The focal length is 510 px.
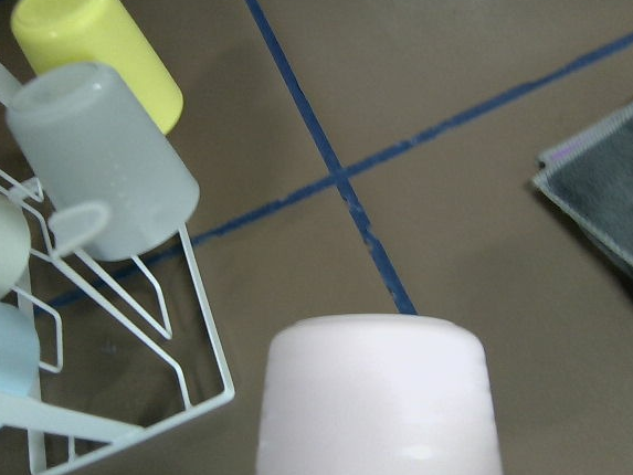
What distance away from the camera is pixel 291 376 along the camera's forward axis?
134 millimetres

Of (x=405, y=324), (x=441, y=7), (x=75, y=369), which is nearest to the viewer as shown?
(x=405, y=324)

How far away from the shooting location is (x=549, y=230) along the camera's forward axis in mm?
329

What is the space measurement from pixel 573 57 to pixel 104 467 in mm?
433

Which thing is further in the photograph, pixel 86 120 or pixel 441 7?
pixel 441 7

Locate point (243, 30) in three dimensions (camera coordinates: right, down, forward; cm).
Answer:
(-6.7, -19.0, 46.6)

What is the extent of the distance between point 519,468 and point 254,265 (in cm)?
20.4

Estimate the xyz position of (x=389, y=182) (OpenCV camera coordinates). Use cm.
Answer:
(5.2, -3.9, 36.6)

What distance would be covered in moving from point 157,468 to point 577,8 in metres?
0.452

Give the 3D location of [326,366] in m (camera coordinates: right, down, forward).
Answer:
(0.002, 0.032, 0.127)

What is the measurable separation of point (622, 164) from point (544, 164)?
0.047m

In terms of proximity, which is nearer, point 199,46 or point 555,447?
point 555,447

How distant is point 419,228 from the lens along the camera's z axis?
346 millimetres

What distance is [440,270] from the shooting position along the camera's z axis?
33.1 cm

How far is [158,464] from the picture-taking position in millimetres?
314

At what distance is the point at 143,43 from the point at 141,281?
16.4 centimetres

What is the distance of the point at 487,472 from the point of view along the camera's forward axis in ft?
0.410

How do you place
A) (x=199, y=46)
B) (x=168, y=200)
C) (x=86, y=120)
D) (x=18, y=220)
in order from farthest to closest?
(x=199, y=46) > (x=18, y=220) > (x=168, y=200) > (x=86, y=120)

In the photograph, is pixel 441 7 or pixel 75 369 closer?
pixel 75 369

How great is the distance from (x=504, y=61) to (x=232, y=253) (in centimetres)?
25.5

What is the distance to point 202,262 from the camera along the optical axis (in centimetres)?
36.8

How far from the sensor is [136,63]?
293 millimetres

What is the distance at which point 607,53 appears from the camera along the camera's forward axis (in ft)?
1.233
